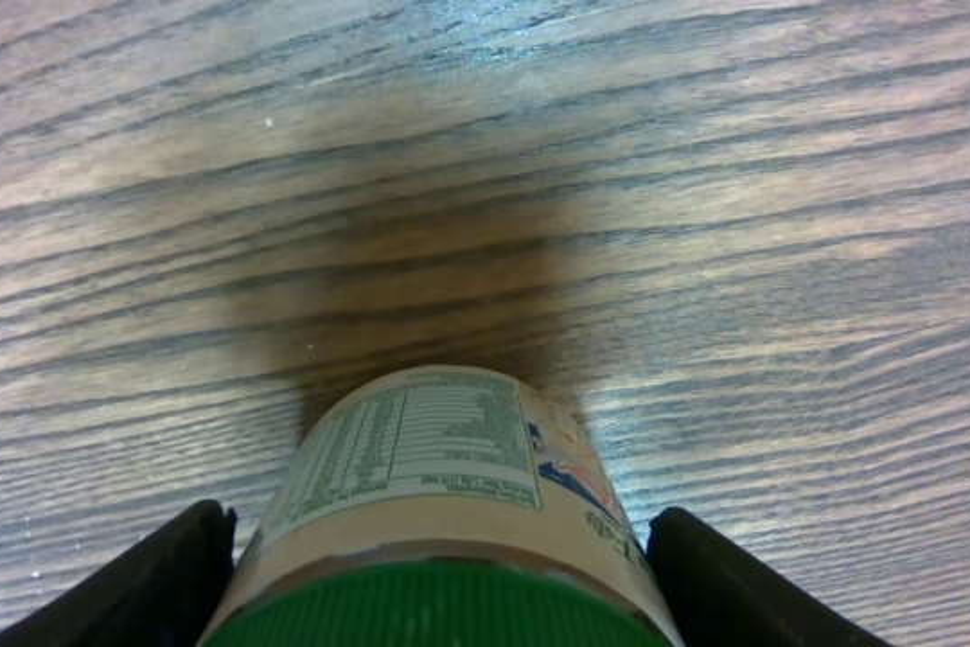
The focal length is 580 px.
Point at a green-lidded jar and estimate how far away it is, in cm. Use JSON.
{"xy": [444, 538], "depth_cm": 6.5}
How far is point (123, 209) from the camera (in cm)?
11.2
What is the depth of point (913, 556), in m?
0.135
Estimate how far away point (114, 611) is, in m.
0.062
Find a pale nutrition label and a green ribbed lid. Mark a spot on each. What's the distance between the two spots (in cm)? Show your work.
Pale nutrition label: pixel (428, 439), depth ≈ 8.6 cm
Green ribbed lid: pixel (415, 602), depth ≈ 5.7 cm
Offset in the image plane ≈ 1.0 cm
Depth offset = 8.6 − 5.7 = 2.9 cm
Distance = √(offset in the image plane² + depth offset²) = √(1.0² + 2.9²) = 3.1 cm
